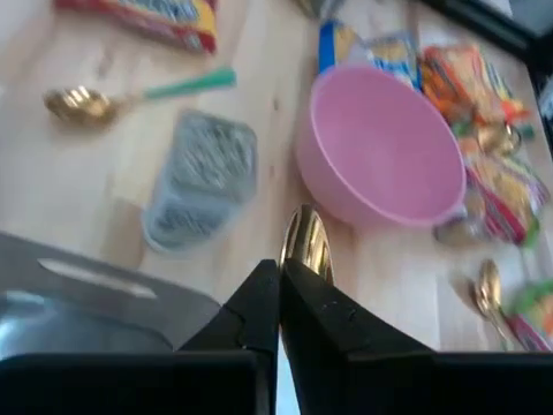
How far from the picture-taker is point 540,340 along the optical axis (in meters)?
0.365

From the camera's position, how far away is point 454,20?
608mm

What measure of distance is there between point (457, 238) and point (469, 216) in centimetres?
2.4

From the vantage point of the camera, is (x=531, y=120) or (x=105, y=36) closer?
(x=105, y=36)

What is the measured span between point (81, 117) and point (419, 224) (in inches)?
10.09

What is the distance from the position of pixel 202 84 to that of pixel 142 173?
0.110 meters

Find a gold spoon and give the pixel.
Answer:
(307,244)

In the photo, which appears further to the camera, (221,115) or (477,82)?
(477,82)

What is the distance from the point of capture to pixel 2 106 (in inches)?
9.86

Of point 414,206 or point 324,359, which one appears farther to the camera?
point 414,206

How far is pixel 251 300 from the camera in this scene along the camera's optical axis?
0.077 m

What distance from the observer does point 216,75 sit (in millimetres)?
348

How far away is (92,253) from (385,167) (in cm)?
27.0

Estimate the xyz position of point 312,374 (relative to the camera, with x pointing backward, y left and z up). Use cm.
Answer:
(-7.4, -0.7, -3.3)

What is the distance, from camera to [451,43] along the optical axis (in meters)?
0.579

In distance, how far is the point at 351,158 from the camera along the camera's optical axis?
363 millimetres

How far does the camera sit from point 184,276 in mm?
259

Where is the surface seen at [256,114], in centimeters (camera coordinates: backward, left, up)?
(-35.1, 2.0, 8.7)
